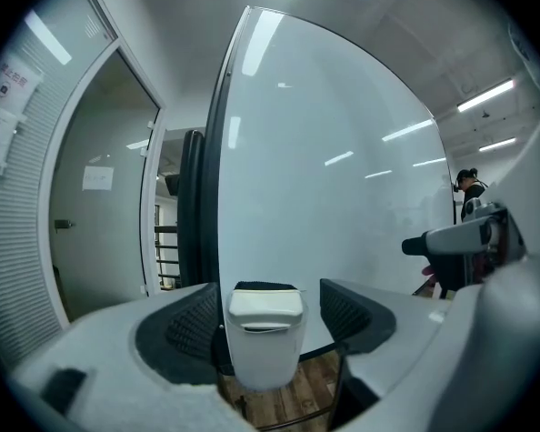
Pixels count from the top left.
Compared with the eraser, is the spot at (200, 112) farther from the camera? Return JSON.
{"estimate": true}
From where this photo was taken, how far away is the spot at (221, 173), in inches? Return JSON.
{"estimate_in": 5}
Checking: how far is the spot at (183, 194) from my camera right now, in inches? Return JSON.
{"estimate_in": 5}
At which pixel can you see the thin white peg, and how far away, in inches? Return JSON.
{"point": null, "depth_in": null}
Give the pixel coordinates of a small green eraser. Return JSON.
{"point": null}
